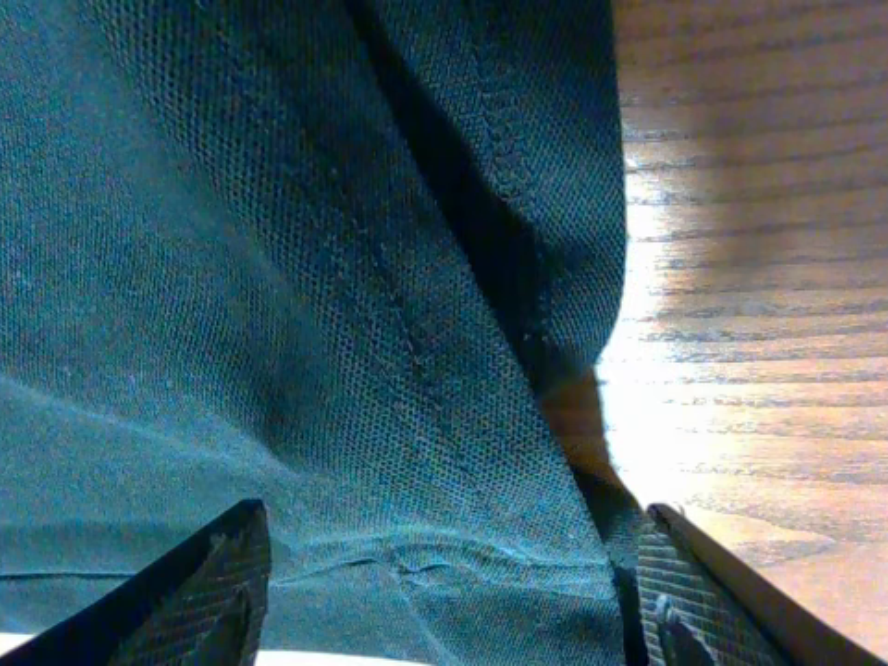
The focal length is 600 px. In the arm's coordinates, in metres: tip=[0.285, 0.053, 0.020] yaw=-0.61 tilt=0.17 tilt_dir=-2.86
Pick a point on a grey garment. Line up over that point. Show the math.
Grey garment: at (248, 213)
Where the gripper would land: (464, 476)
Gap right in the picture ~ -0.033 m
Gap up in the picture ~ 0.048 m
Picture right, in the arm's axes = (cos(yaw), sin(yaw)) = (cos(-0.61), sin(-0.61)) = (0.820, -0.573)
Picture up, in the arm's axes = (-sin(yaw), cos(yaw)) = (0.573, 0.820)
Move = gap right * picture right + gap up * picture up = -0.033 * (0.820, -0.573) + 0.048 * (0.573, 0.820) = (0.000, 0.058) m
New position = tip + move = (0.285, 0.053) + (0.000, 0.058) = (0.285, 0.111) m
Distance to move = sqrt(0.000**2 + 0.058**2) = 0.058 m
Lined up already (within 0.02 m)? 0.058 >= 0.02, so no
